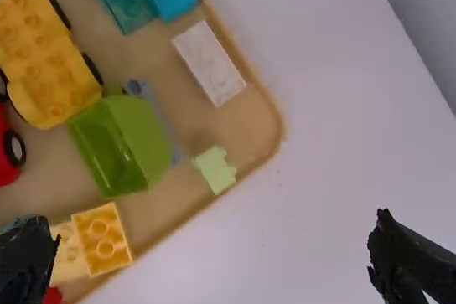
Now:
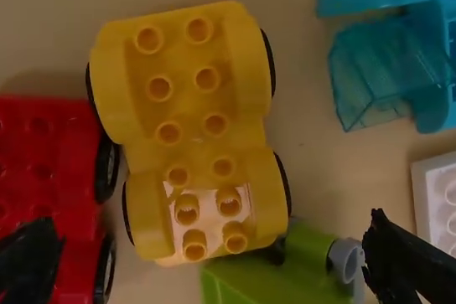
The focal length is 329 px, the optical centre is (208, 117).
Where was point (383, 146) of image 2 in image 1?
[152, 39]
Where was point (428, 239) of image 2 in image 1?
[198, 79]
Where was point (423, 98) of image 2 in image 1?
[151, 4]
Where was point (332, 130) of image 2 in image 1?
[120, 39]
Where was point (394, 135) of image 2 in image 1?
[155, 31]
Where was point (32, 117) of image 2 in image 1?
out of view
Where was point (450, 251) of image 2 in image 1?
[214, 82]
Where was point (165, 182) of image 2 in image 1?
[25, 76]
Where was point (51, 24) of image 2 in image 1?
out of view
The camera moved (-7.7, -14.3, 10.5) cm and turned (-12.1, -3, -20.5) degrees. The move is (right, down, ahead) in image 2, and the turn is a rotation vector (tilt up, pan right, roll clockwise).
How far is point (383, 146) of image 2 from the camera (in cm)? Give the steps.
Same point in image 1: (152, 39)
Lens distortion: small
Corrected for the turn = (152, 39) rotated by (12.1, 3, 20.5) degrees = (212, -51)
Parallax in y = -51 - 146 = -197 px
Pixels from centre = -51 - 117 = -168 px
Depth = (focal length × move down - pixels from centre × move ahead) / parallax = (329 × (-14.3) - (-168) × 10.5) / (-197) = (-4704.7 - (-1764)) / (-197) = -2940.7 / (-197) = 14.9 cm
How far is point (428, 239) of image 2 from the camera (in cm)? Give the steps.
Same point in image 1: (198, 79)
Lens distortion: small
Corrected for the turn = (198, 79) rotated by (12.1, 3, 20.5) degrees = (242, 9)
Parallax in y = 9 - 239 = -230 px
Pixels from centre = 9 - 117 = -108 px
Depth = (focal length × move down - pixels from centre × move ahead) / parallax = (329 × (-14.3) - (-108) × 10.5) / (-230) = (-4704.7 - (-1134)) / (-230) = -3570.7 / (-230) = 15.5 cm
